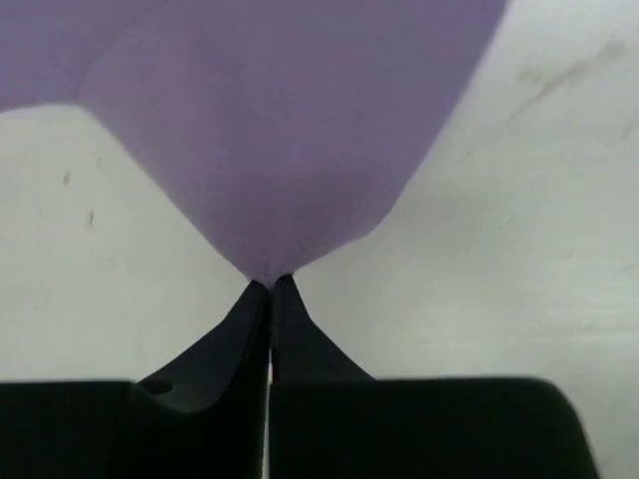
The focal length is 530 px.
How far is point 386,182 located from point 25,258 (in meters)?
0.22

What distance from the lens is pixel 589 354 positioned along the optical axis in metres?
0.26

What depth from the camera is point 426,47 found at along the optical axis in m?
0.24

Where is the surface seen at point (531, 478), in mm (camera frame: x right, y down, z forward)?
(12, 14, 31)

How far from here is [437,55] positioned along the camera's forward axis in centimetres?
23.7

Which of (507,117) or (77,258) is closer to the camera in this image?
(507,117)

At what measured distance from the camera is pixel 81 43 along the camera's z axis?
0.27m

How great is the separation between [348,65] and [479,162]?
77mm

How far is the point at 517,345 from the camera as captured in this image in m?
0.27

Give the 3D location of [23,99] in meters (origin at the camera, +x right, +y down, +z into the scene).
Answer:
(-0.168, -0.080, 0.283)

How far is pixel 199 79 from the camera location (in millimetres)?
258

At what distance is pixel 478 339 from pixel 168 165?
7.24 inches

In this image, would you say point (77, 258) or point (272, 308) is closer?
point (272, 308)

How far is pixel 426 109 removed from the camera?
0.24 meters

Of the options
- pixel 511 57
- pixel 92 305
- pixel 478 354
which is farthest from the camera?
pixel 92 305

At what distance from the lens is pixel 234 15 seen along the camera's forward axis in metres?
0.25

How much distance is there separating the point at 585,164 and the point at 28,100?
0.29 metres

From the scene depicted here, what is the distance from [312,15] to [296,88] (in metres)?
0.03

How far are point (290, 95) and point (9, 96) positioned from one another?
6.55 inches

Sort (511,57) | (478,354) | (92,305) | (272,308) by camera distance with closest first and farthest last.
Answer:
(272,308), (511,57), (478,354), (92,305)

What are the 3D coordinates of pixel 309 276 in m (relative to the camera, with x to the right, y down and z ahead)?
(-0.006, 0.019, 0.278)

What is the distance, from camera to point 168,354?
0.31m
